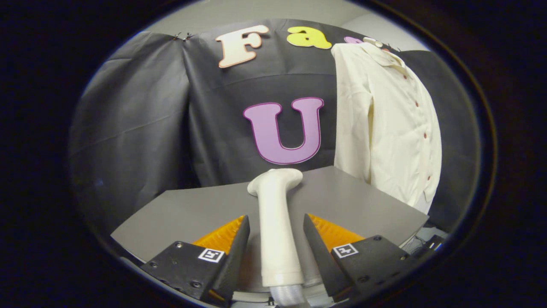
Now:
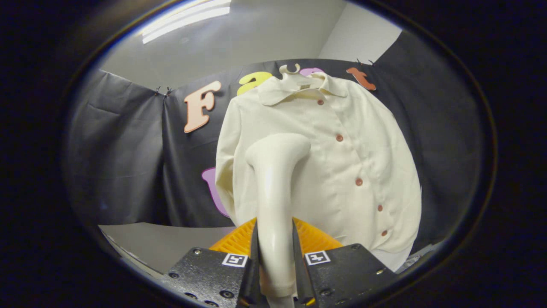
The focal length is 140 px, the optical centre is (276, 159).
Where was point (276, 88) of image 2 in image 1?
[381, 55]
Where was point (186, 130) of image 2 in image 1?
[222, 65]
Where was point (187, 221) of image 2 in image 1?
[220, 172]
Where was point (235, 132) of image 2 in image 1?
[365, 73]
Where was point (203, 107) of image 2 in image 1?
[247, 44]
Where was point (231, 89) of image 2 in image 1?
[278, 34]
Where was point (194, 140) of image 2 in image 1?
[234, 75]
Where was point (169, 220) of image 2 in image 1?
[195, 174]
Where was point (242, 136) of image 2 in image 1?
[372, 79]
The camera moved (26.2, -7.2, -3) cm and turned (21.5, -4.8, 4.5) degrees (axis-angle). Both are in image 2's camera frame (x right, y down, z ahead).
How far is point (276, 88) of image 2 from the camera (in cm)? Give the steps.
Same point in image 1: (381, 55)
Lens distortion: too large to triangulate
Estimated depth ≈ 27.8 cm
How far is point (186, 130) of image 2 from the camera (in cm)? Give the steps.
Same point in image 1: (222, 65)
Lens distortion: too large to triangulate
Estimated depth ≈ 61.7 cm
